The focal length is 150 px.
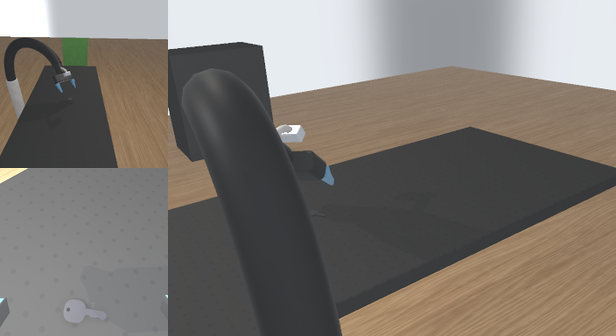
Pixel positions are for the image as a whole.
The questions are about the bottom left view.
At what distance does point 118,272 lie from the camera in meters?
0.188

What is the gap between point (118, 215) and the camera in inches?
9.35

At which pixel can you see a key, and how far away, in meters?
[80,312], 0.158 meters

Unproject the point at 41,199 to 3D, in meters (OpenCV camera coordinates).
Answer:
(-0.068, -0.085, 0.244)

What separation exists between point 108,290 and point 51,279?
68 millimetres

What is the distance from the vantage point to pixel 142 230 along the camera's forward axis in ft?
0.741

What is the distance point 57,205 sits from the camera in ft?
0.785

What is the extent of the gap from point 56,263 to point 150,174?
0.267 meters

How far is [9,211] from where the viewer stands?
0.225 meters

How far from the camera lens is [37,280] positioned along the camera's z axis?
0.576 ft

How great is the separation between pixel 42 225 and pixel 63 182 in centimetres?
10.4

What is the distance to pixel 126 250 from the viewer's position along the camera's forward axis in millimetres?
205

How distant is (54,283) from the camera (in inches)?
6.91

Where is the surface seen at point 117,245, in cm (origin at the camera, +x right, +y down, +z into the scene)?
(4.6, -0.9, 20.9)
